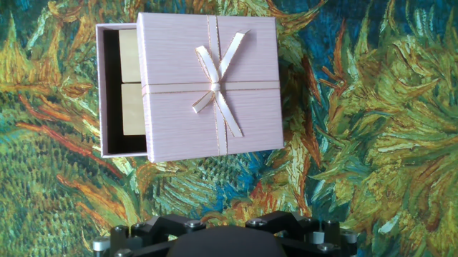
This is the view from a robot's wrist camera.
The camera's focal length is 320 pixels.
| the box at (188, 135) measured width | 19.9 centimetres |
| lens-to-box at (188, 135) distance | 33.3 centimetres |
